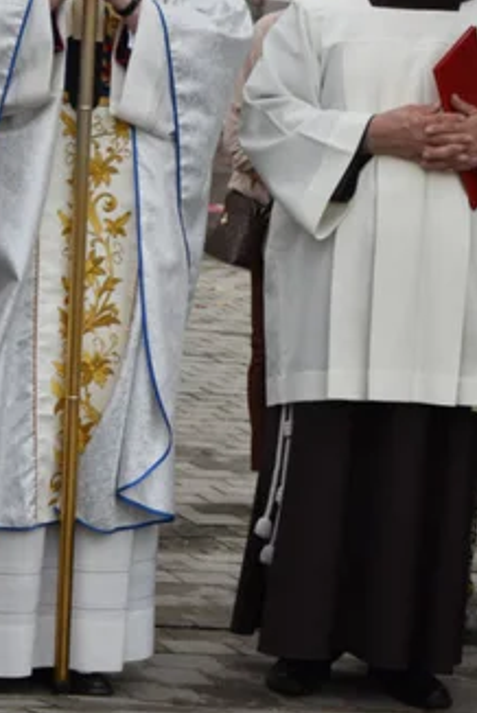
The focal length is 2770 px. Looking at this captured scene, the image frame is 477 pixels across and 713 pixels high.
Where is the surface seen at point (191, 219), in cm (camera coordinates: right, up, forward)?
(-10, 30, 614)

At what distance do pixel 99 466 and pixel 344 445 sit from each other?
0.56 meters

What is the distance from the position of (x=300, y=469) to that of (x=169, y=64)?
36.6 inches

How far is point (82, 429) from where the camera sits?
5949 millimetres

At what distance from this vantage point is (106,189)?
601 cm

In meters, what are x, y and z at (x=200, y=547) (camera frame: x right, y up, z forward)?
(-0.11, -0.53, 7.75)

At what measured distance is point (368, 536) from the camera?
613 centimetres

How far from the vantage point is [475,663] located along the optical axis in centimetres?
671

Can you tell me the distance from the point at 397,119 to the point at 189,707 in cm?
133

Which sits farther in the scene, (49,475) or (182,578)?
(182,578)

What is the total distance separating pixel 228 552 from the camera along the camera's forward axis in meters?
7.71

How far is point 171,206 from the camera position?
19.9 ft

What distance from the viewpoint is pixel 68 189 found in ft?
19.7

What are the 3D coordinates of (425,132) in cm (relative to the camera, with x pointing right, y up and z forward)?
(40, 48, 598)

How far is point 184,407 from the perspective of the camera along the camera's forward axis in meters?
10.2

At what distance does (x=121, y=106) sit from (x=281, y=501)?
0.94 meters

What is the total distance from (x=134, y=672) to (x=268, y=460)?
0.56 m

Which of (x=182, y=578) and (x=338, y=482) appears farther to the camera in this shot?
(x=182, y=578)

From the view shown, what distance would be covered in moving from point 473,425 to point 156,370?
0.74 meters

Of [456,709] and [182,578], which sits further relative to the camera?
[182,578]

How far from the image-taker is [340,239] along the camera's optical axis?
609 centimetres
